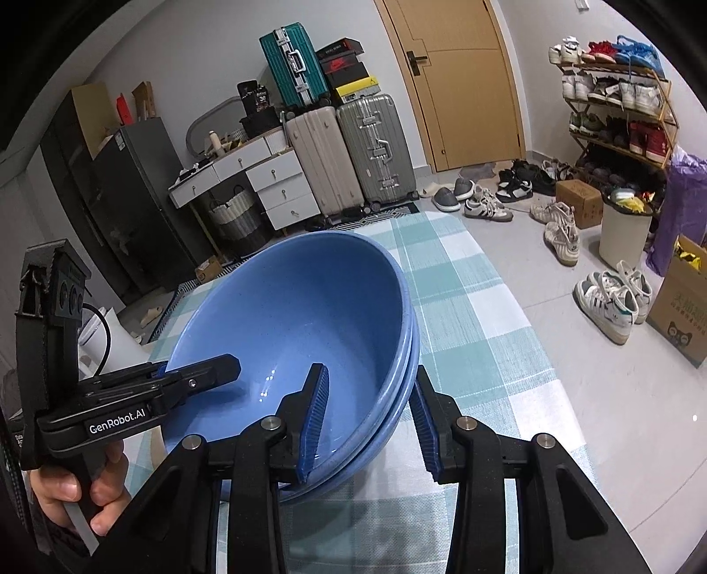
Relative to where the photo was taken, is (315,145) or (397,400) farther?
(315,145)

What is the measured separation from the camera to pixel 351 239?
0.175m

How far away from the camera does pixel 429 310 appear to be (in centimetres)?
36.3

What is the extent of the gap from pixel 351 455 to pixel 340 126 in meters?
1.865

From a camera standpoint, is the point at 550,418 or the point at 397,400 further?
the point at 550,418

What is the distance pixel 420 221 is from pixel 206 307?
470 millimetres

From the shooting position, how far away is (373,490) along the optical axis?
21.3cm

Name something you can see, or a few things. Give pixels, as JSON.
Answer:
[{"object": "cardboard box", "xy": [681, 304]}]

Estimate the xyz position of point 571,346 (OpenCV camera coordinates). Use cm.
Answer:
(68.8, 14.6, 71.2)

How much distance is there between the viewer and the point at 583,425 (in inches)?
20.57

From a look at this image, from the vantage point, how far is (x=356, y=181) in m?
1.747

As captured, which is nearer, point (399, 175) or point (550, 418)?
point (550, 418)

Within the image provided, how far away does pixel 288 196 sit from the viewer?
1782mm

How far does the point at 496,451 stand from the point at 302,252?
0.185 m

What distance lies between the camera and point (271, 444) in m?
0.068

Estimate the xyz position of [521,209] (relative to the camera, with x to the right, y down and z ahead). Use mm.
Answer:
(924, -560, 1360)

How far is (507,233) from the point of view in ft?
4.091

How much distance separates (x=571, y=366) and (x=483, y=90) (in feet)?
7.573
